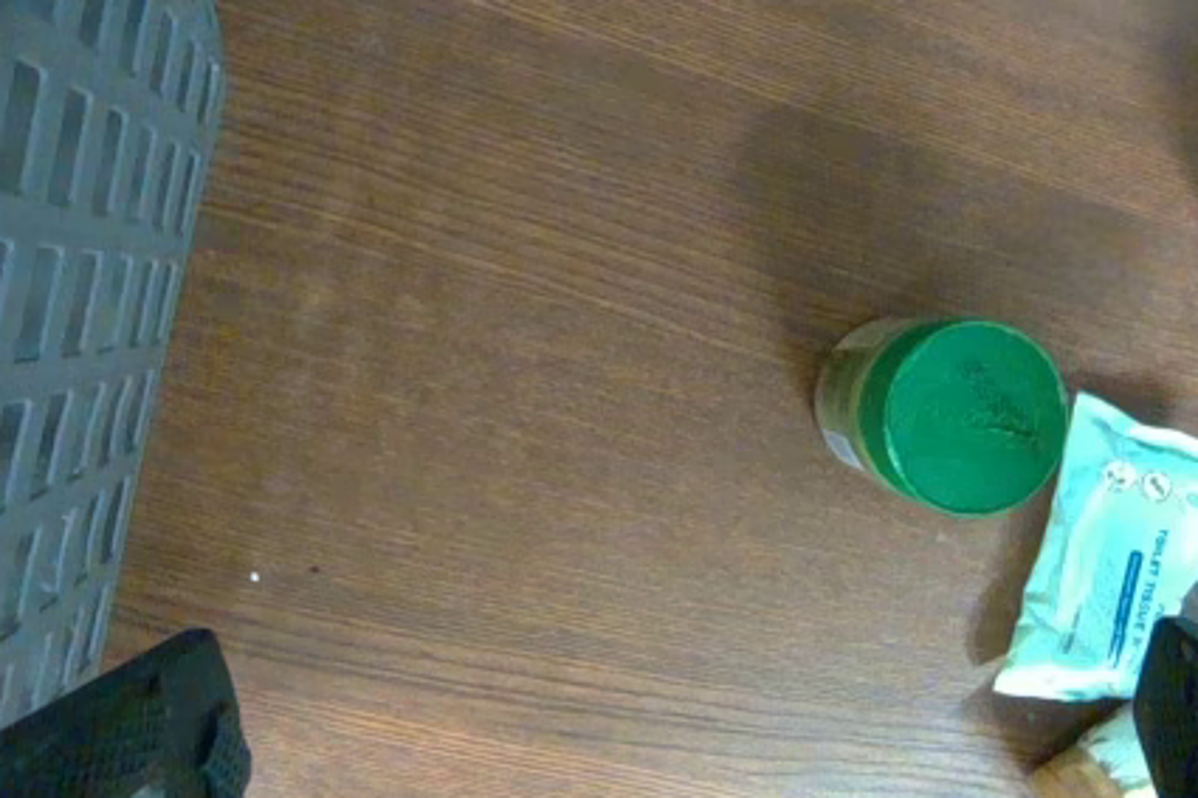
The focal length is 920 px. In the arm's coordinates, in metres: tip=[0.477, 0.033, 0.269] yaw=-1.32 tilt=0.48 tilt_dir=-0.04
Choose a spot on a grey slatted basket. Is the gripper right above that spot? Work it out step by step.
Grey slatted basket: pixel (4, 35)
Going straight down, the gripper lands at: (586, 434)
Error right in the picture: about -0.121 m
Error up in the picture: about 0.094 m
Picture right, in the arm's axes = (cos(yaw), sin(yaw)) = (cos(-1.32), sin(-1.32)) = (0.248, -0.969)
Picture up, in the arm's axes = (-sin(yaw), cos(yaw)) = (0.969, 0.248)
Move = error right * picture right + error up * picture up = -0.121 * (0.248, -0.969) + 0.094 * (0.969, 0.248) = (0.061, 0.141) m
New position = tip + move = (0.477, 0.033) + (0.061, 0.141) = (0.538, 0.174) m
Distance to move = sqrt(0.061^2 + 0.141^2) = 0.154 m
Lined up (within 0.02 m)? 0.154 >= 0.02, so no
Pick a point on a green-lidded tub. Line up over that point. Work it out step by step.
Green-lidded tub: pixel (937, 390)
Going straight down, the gripper lands at: (586, 434)
Error right in the picture: about 0.109 m
Error up in the picture: about 0.023 m
Picture right, in the arm's axes = (cos(yaw), sin(yaw)) = (cos(-1.32), sin(-1.32)) = (0.248, -0.969)
Picture up, in the arm's axes = (-sin(yaw), cos(yaw)) = (0.969, 0.248)
Move = error right * picture right + error up * picture up = 0.109 * (0.248, -0.969) + 0.023 * (0.969, 0.248) = (0.049, -0.100) m
New position = tip + move = (0.477, 0.033) + (0.049, -0.100) = (0.526, -0.067) m
Distance to move = sqrt(0.049^2 + (-0.100)^2) = 0.111 m
Lined up already (within 0.02 m)? 0.111 >= 0.02, so no
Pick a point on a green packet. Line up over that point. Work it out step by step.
Green packet: pixel (1151, 494)
Going straight down, the gripper lands at: (586, 434)
Error right in the picture: about 0.231 m
Error up in the picture: about -0.023 m
Picture right, in the arm's axes = (cos(yaw), sin(yaw)) = (cos(-1.32), sin(-1.32)) = (0.248, -0.969)
Picture up, in the arm's axes = (-sin(yaw), cos(yaw)) = (0.969, 0.248)
Move = error right * picture right + error up * picture up = 0.231 * (0.248, -0.969) + (-0.023) * (0.969, 0.248) = (0.035, -0.230) m
New position = tip + move = (0.477, 0.033) + (0.035, -0.230) = (0.512, -0.197) m
Distance to move = sqrt(0.035^2 + (-0.230)^2) = 0.233 m
Lined up already (within 0.02 m)? 0.233 >= 0.02, so no
